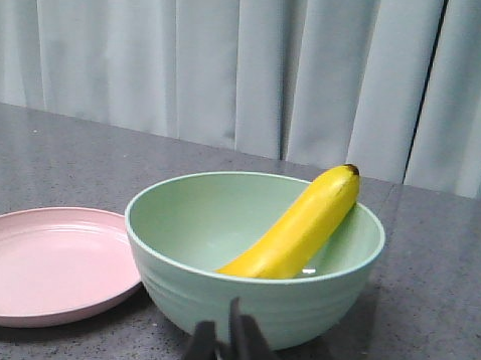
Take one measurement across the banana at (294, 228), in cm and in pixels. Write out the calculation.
Real span: about 4.1 cm
Endpoints: (282, 215), (316, 251)
Span in pixels = sqrt((316 - 282)^2 + (251 - 215)^2) = 50 px
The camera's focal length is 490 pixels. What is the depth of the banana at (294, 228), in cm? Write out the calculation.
Distance = focal length * real span / span in pixels = 490 * 4.1 / 50 = 40.2 cm
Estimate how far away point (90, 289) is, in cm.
44.5
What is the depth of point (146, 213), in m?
0.417
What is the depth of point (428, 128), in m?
0.719
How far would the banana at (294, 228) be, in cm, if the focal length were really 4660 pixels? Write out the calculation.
Distance = focal length * real span / span in pixels = 4660 * 4.1 / 50 = 382.1 cm
